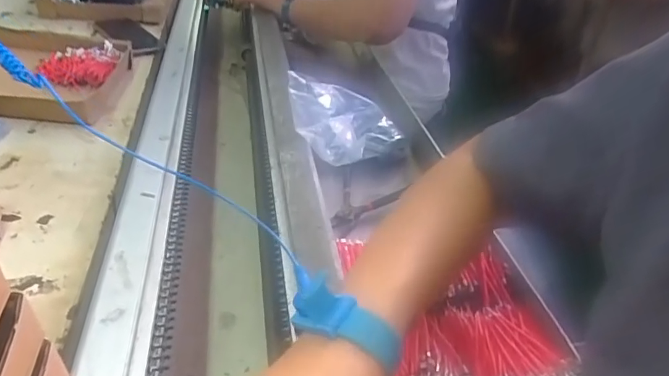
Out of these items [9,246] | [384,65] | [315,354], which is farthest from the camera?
[384,65]

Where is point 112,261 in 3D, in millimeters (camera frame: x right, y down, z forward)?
(-188, 62, 398)

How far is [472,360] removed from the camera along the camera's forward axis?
0.352 meters

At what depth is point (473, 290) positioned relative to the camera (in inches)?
16.19

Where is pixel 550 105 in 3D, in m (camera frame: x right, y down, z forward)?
(0.145, -0.055, 0.315)

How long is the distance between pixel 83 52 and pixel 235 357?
55.2 cm

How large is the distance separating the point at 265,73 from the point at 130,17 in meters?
0.378

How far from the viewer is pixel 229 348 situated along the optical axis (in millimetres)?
464

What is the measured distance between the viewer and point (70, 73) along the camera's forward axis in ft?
2.250

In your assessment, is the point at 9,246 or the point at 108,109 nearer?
the point at 9,246

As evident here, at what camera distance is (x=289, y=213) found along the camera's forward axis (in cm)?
45.3

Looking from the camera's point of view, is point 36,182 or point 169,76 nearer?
point 36,182

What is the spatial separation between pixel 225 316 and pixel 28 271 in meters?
0.186

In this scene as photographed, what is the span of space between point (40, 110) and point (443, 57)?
36.26 inches

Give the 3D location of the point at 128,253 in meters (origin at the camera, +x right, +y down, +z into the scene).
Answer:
(-0.177, 0.056, 0.403)

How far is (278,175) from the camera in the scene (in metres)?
0.509

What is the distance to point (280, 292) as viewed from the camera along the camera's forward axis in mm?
399

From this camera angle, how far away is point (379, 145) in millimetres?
611

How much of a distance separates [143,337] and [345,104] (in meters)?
0.427

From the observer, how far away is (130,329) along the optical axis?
345 millimetres

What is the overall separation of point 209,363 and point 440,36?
0.969m

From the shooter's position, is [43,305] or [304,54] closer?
[43,305]

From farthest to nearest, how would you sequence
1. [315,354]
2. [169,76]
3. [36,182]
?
[169,76]
[36,182]
[315,354]
